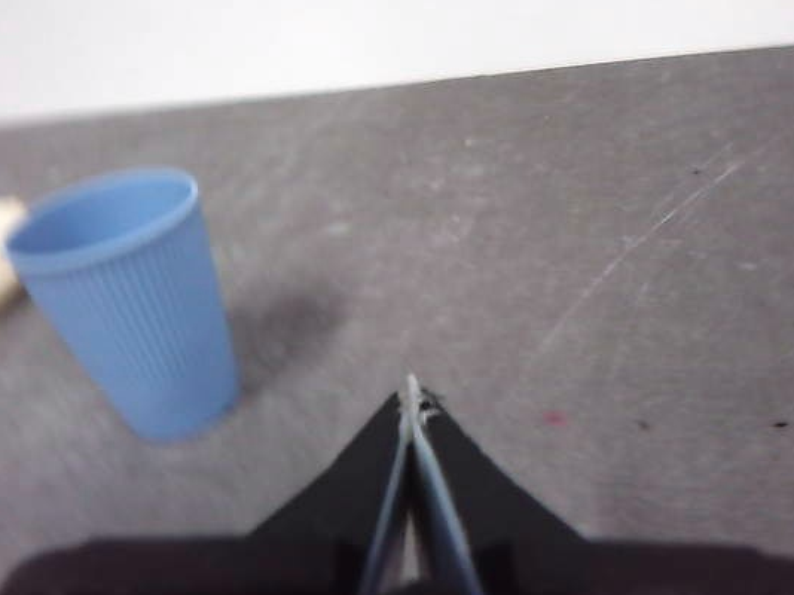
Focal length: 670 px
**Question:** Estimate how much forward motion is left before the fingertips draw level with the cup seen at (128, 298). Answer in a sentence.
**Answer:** Along where the gripper points, the separation between its tips and the cup seen at (128, 298) is 13.6cm.

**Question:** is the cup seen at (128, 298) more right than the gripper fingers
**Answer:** nope

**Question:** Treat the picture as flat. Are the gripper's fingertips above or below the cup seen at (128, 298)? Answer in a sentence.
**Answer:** In the picture, the gripper's fingertips are below the cup seen at (128, 298).

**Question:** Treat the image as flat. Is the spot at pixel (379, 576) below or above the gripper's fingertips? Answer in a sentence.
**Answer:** In the image, the spot at pixel (379, 576) is below the gripper's fingertips.

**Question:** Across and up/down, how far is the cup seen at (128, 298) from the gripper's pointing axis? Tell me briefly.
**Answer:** Move the gripper 11.4cm left and 3.3cm down.

